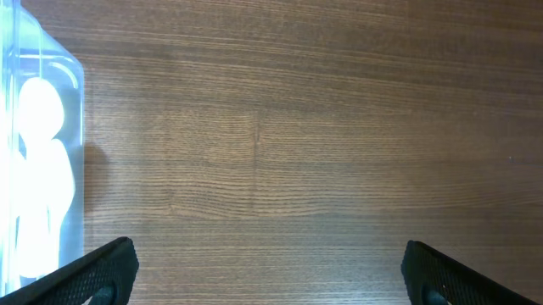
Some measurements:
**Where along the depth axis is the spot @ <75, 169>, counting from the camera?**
Its depth is about 22.3cm.

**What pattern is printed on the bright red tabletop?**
The tabletop is brown with wood grain.

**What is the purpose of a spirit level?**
A spirit level is used to check whether a surface is perfectly horizontal or vertical.

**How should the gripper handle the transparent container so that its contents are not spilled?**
It should grip the container gently but securely by its sides and keep it level while moving it.

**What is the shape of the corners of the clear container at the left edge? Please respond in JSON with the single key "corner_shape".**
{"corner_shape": "rounded"}

